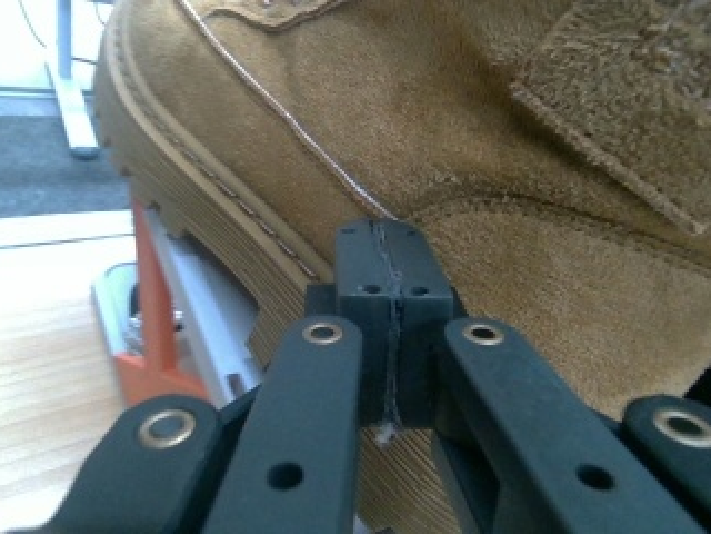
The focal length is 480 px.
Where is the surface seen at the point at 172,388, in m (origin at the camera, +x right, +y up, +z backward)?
(-0.079, -0.052, -0.206)

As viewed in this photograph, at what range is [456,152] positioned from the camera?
13.1cm

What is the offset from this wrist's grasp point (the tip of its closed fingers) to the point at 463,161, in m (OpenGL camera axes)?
(0.027, 0.024, -0.023)

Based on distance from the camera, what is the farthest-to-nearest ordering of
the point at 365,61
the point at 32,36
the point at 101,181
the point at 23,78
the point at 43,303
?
the point at 32,36
the point at 23,78
the point at 101,181
the point at 43,303
the point at 365,61

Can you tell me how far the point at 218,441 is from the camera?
60 mm

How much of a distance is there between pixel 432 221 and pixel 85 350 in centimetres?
27.1

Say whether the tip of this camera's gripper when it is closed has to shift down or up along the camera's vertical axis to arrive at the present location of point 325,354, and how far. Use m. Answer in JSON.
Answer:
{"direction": "down", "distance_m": 0.018}

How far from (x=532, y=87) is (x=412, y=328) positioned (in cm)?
7.1

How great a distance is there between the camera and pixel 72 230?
1.104 metres

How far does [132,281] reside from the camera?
34.0cm

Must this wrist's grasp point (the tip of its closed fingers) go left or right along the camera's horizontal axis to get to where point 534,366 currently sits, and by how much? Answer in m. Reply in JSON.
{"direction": "right", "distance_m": 0.024}

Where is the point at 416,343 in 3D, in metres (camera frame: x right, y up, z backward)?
(0.011, -0.014, -0.088)

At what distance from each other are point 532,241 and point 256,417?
85 mm

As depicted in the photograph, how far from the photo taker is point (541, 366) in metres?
0.070

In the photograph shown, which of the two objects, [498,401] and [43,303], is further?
[43,303]

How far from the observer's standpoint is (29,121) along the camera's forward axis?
4.206 ft

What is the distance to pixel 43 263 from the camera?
1.095ft

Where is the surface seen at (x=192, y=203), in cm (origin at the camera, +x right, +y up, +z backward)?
(-5.3, 2.1, -15.6)

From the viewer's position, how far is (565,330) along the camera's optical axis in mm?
118

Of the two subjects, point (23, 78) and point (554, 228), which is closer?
point (554, 228)

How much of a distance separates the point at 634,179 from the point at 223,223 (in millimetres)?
114

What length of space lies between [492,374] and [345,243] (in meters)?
0.049

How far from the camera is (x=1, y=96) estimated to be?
1.299 m

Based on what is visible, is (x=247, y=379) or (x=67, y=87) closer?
(x=247, y=379)

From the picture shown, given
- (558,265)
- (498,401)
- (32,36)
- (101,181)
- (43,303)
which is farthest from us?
(32,36)

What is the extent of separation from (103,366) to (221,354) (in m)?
0.205

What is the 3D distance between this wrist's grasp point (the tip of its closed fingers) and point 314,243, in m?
0.037
